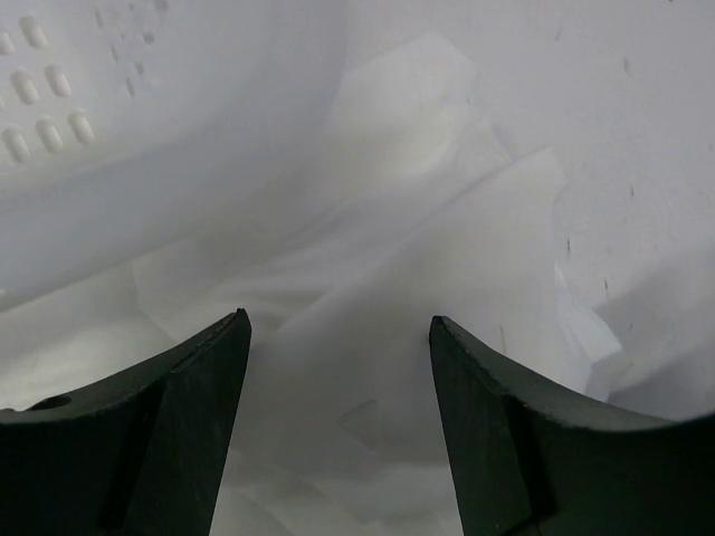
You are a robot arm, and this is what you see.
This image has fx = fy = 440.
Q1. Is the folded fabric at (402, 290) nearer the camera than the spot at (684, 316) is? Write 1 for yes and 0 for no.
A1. 1

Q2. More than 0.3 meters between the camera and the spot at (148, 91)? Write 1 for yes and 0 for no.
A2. 0

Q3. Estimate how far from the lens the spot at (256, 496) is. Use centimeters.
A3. Roughly 16.4 centimeters.

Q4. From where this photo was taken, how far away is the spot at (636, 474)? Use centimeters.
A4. About 4.6 centimeters.

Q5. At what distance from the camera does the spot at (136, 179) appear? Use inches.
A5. Depth: 6.0 inches.

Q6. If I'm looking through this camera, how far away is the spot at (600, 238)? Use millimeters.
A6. The depth is 238 millimeters.

